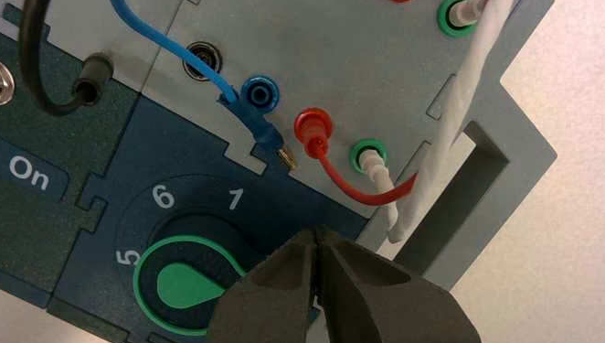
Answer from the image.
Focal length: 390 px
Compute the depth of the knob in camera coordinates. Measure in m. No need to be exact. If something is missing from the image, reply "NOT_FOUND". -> 0.14 m.
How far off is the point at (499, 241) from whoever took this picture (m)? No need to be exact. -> 0.25 m.
